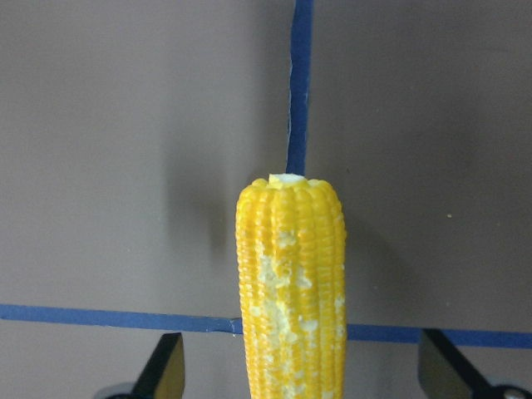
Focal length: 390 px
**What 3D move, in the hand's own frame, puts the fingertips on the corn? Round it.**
Roughly 0 cm left, 2 cm up and 0 cm forward.

